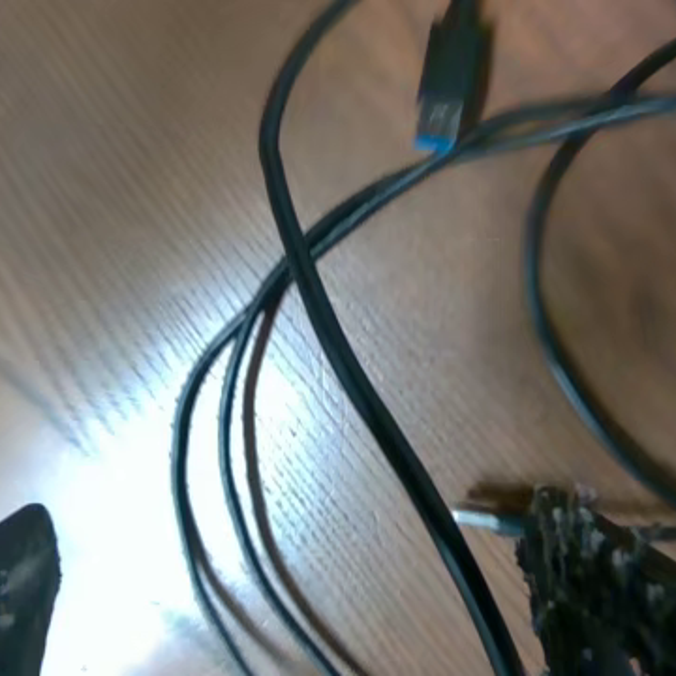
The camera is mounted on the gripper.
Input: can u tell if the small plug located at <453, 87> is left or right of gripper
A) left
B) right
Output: B
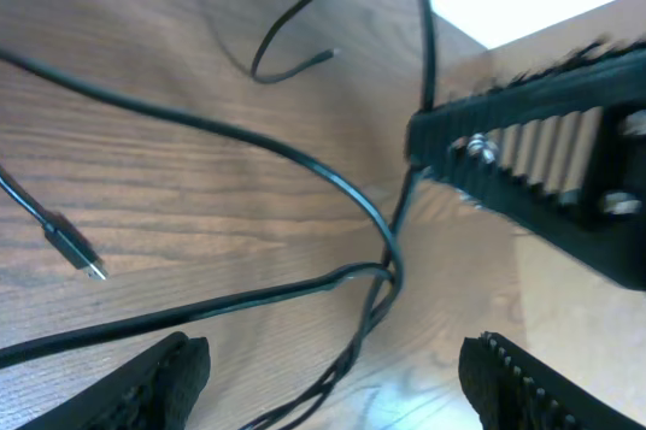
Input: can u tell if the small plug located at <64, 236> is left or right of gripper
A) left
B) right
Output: A
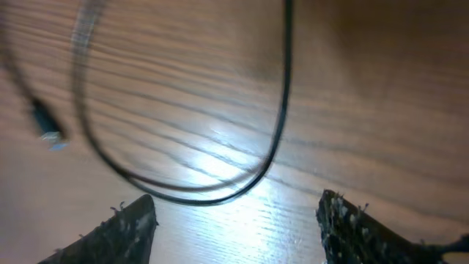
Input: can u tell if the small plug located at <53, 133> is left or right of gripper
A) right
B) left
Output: B
